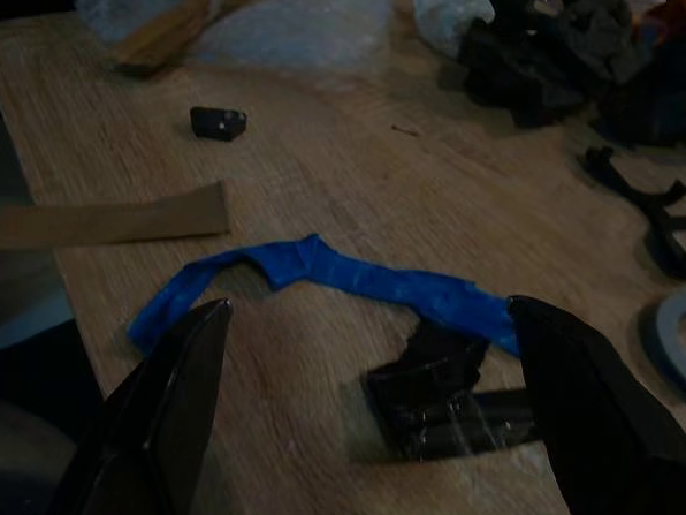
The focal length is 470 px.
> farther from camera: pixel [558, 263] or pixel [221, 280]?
pixel [558, 263]
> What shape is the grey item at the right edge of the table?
Round, like a ring
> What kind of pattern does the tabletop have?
It has a streaky wood-grain pattern.
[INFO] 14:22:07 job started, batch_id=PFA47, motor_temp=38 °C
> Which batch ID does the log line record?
The log line records batch ID PFA47.
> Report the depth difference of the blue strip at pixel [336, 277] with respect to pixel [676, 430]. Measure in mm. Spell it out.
one hundred fifty-two millimetres
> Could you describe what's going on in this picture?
A dimly lit wooden-looking table is strewn with odds and ends, including a crumpled blue strip, pieces of shiny black material and a flat brown strip. Two dark gripper fingers reach in from the bottom, one on each side. Clear plastic and dark crumpled items sit toward the back.
